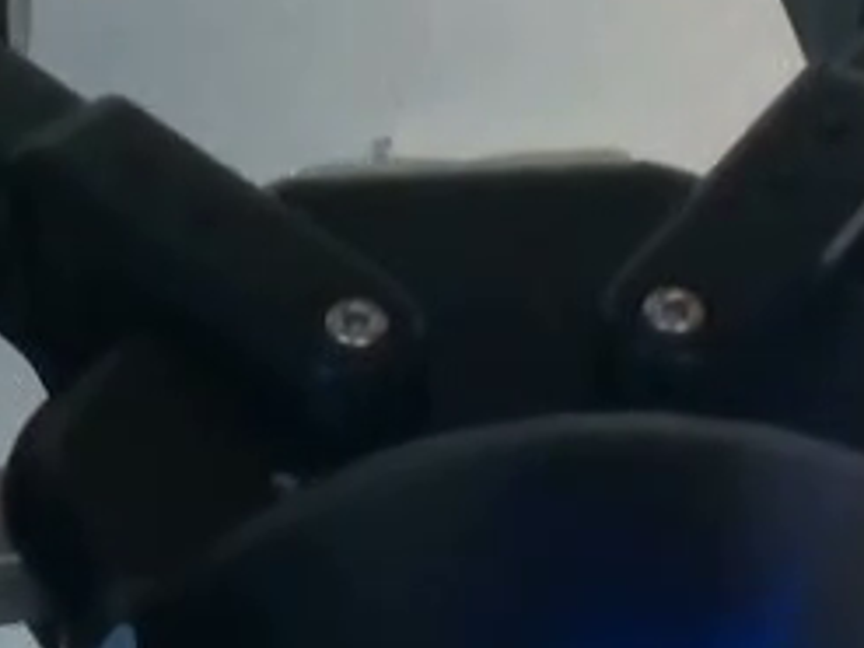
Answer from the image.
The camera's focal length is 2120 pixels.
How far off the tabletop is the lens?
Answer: 39.3 centimeters
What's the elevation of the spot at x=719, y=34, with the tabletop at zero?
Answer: 0.0 centimeters
